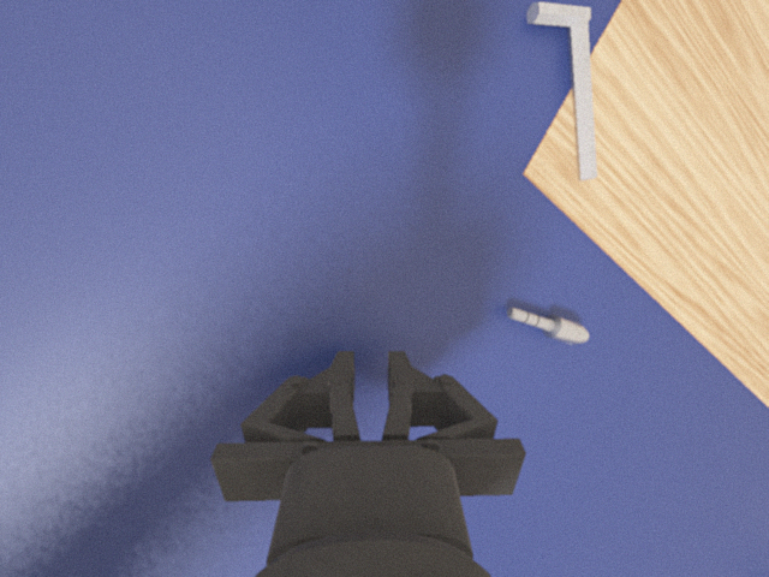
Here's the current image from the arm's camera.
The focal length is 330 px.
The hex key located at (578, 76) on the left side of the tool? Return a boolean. False
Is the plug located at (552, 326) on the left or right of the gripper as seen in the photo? Right.
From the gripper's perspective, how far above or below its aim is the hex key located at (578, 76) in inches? 4.5 inches up.
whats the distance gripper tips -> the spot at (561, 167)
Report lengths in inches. 6.0 inches.
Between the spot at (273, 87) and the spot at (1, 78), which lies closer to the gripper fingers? The spot at (273, 87).
